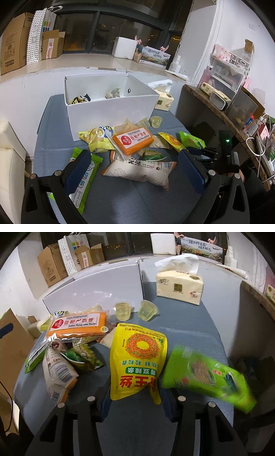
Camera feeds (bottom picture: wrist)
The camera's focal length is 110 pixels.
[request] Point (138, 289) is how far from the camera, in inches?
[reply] 7.9 inches
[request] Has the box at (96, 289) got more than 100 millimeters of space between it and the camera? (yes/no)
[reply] yes
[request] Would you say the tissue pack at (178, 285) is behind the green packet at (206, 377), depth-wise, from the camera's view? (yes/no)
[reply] yes
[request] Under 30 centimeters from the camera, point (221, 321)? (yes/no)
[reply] no
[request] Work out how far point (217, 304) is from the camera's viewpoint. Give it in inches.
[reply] 13.9 inches
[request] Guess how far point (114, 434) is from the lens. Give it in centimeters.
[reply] 10.4 centimeters
